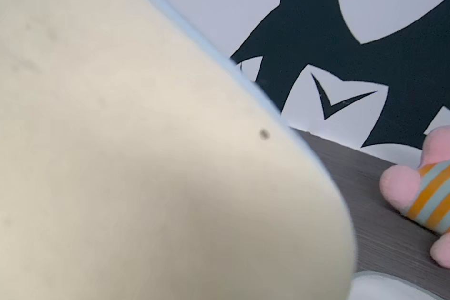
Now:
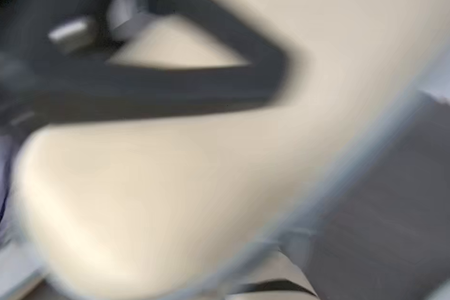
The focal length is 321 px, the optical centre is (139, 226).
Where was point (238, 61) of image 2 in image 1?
moved
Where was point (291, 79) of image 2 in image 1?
moved
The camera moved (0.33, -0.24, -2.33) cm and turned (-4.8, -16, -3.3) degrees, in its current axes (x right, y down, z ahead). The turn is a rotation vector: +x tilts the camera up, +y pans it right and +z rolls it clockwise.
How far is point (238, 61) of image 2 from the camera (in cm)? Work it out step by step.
Match in image 1: it moved, so can't triangulate
Depth by eye ≈ 9.9 cm
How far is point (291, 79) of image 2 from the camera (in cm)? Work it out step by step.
Match in image 1: it moved, so can't triangulate
Depth by eye ≈ 9.6 cm
